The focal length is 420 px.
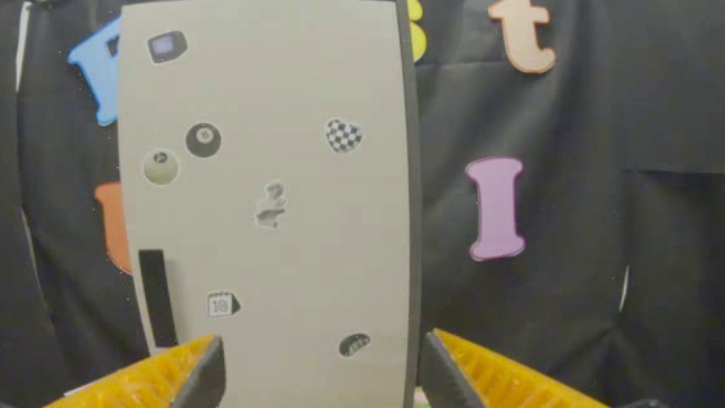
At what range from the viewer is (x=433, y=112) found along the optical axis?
128.6cm

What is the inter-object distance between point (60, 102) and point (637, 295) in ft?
6.867

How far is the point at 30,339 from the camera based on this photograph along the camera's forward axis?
0.965 meters

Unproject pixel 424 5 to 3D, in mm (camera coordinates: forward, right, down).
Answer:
(1254, 227, -752)

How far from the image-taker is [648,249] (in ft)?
3.858

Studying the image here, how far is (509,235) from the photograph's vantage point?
52.09 inches

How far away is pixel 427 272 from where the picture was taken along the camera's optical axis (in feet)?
4.362

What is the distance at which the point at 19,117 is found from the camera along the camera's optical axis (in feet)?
3.386

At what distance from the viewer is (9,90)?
3.204 feet

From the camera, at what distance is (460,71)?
4.195ft

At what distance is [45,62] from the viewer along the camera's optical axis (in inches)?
41.66

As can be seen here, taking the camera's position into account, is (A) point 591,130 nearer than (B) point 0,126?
No

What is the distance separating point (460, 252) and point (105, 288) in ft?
3.686

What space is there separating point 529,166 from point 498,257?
35.4cm

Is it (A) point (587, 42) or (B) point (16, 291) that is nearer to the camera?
(B) point (16, 291)

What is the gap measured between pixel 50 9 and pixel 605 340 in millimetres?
2508

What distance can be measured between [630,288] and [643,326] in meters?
0.170

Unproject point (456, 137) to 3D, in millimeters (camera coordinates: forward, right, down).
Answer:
(1296, 302, -236)

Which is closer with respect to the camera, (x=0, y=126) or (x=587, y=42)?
(x=0, y=126)

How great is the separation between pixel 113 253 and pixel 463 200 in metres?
1.098

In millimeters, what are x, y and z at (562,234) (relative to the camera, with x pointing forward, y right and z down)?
(1322, 688, 121)
